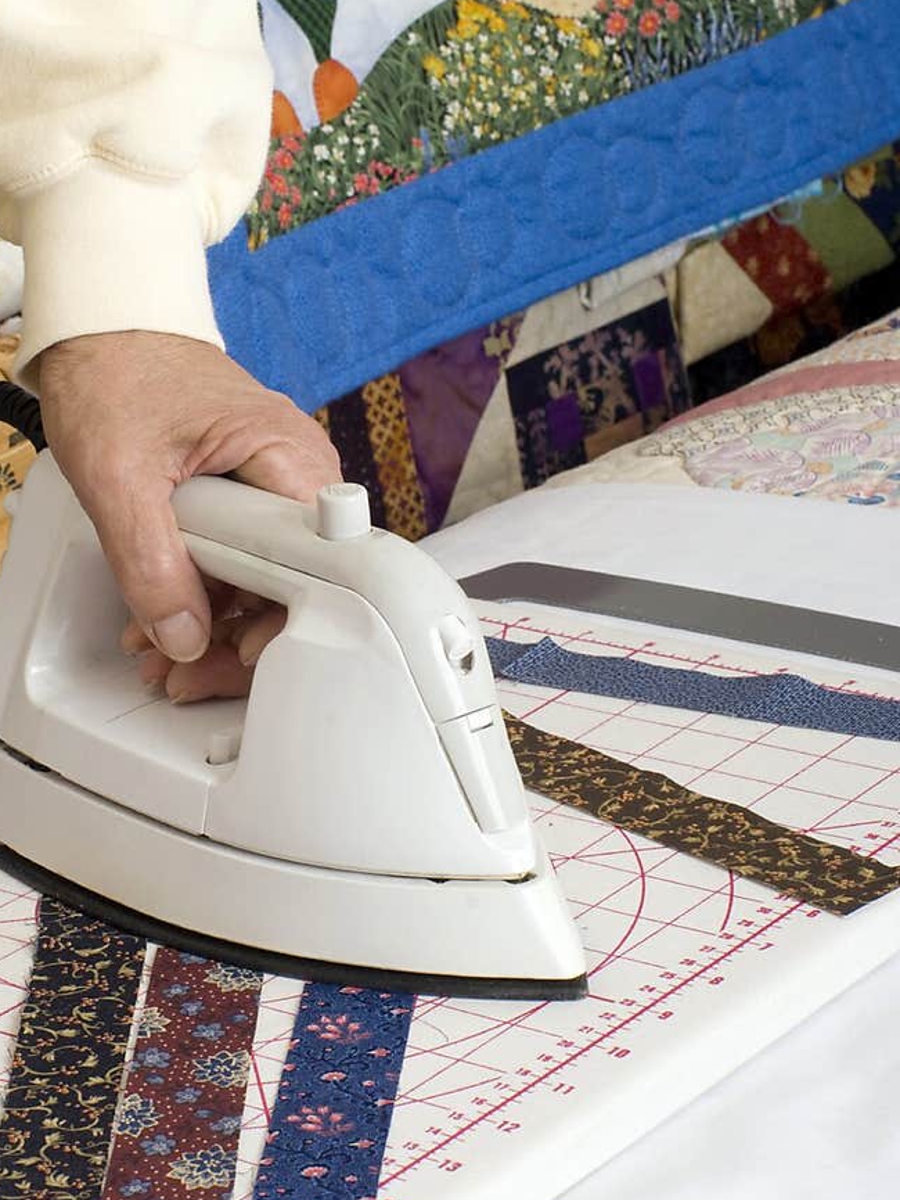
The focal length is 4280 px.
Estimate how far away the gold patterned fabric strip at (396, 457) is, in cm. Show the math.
Opposite edges: (384, 376), (407, 539)
True size ≈ 10.3 cm
Size in pixels = √((407 − 384)² + (539 − 376)²) = 165 px
Distance = focal length × true size ÷ size in pixels = 4280 × 10.3 ÷ 165 = 267.2 cm
